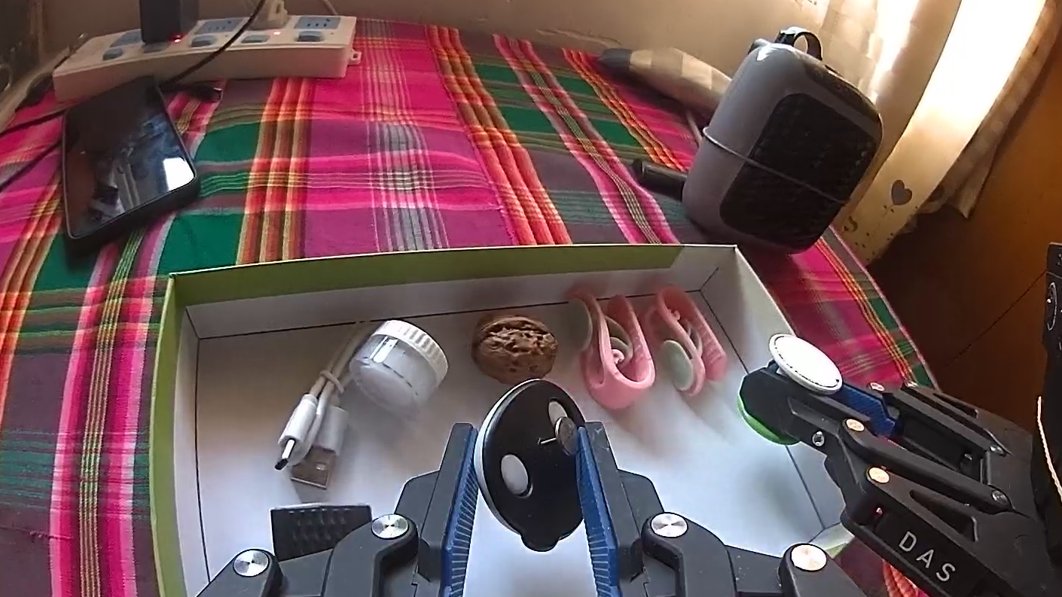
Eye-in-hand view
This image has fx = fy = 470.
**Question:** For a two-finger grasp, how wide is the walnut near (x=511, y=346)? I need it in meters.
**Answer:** 0.029

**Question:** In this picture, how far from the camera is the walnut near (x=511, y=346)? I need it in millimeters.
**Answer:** 153

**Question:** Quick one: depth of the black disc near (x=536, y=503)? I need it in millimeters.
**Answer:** 110

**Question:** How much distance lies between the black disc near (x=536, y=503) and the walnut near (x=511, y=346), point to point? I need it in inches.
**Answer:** 2.2

